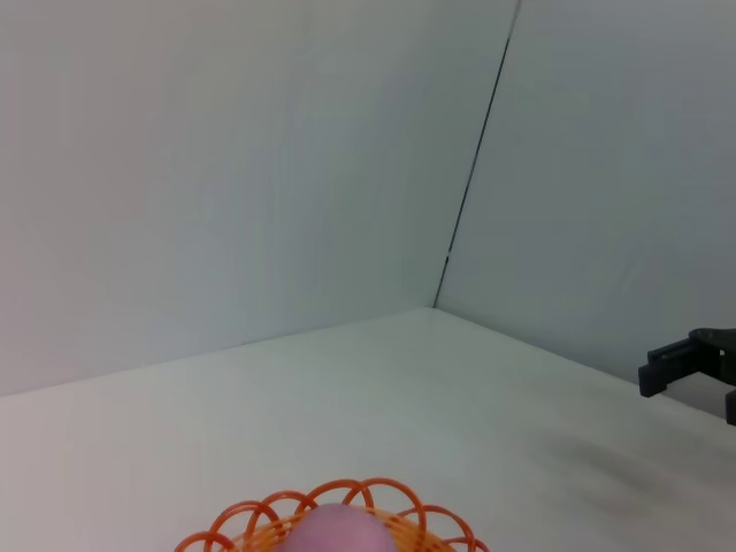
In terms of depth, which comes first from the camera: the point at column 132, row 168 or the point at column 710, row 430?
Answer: the point at column 132, row 168
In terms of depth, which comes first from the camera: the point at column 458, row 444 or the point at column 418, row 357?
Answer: the point at column 458, row 444
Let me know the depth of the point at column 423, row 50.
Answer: 730 mm
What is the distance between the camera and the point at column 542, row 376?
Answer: 780 mm
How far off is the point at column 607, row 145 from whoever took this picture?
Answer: 836 mm
